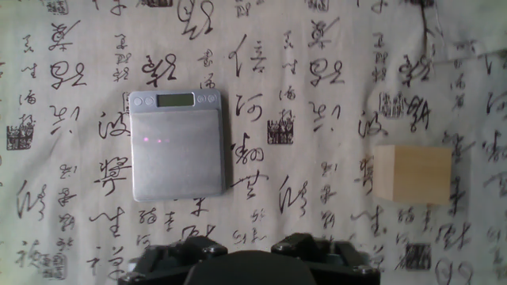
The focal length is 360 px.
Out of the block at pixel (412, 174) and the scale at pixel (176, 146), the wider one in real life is the scale.
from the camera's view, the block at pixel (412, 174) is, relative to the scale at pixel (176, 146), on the right.
